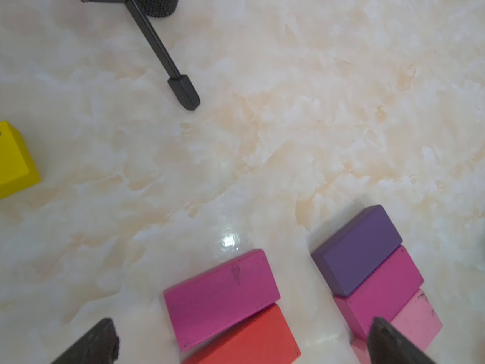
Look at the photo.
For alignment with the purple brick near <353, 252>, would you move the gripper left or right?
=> For the purple brick near <353, 252>, it's right.
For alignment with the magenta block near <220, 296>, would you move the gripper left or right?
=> For the magenta block near <220, 296>, it's left.
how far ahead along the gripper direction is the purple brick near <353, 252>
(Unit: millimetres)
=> 70 mm more.
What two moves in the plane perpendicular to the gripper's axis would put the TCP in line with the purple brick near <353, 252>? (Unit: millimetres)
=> The gripper should go 71 mm right and 23 mm down.
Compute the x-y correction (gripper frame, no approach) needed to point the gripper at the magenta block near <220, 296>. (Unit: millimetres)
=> It's 13 mm left and 25 mm down.
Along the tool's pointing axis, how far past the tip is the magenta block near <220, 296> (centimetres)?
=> The magenta block near <220, 296>: 3.9 cm.
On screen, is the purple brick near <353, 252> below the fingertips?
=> No.
